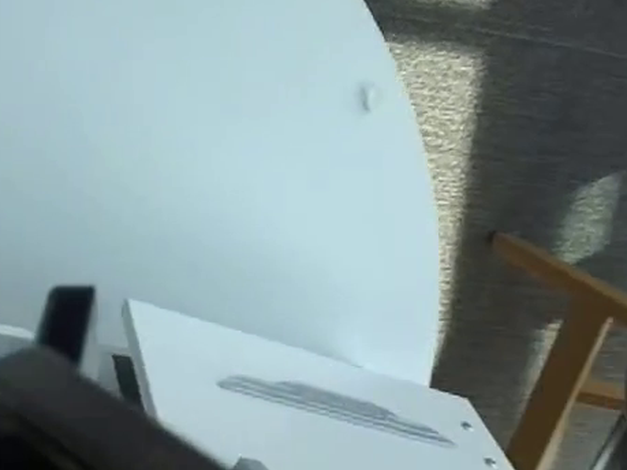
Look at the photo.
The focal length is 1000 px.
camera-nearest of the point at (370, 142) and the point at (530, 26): The point at (370, 142).
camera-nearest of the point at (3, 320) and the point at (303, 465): The point at (303, 465).
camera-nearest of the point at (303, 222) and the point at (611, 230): The point at (303, 222).
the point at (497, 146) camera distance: 1517mm.
